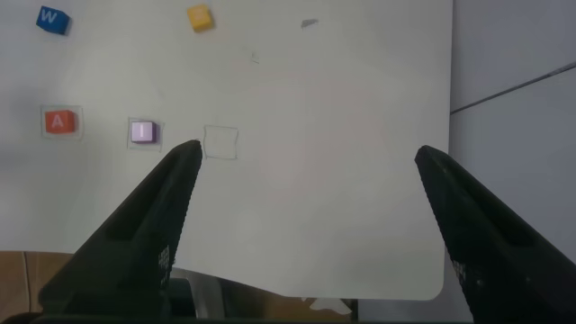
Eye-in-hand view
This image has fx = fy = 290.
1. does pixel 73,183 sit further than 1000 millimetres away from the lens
no
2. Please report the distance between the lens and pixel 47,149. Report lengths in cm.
41.3
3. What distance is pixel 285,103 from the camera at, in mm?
452
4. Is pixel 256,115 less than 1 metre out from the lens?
yes
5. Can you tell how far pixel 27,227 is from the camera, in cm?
40.4
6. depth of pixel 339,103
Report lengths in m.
0.460
